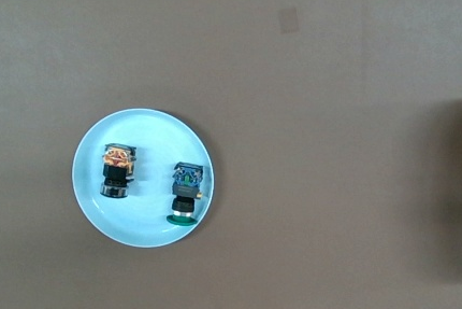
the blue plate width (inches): 7.2
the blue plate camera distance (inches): 22.3
